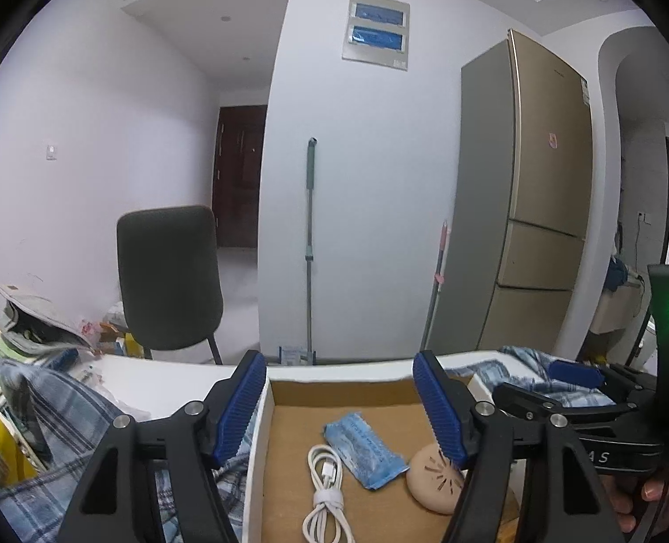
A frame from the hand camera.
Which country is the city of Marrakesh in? Morocco
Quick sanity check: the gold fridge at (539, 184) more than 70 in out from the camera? no
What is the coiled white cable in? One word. Box
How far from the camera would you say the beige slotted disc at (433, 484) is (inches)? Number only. 6.5
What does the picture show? A black gripper with blue pads reaches toward an open box on a white table, in a room with a dark chair and a tall fridge.
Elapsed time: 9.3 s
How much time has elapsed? 9.3 s
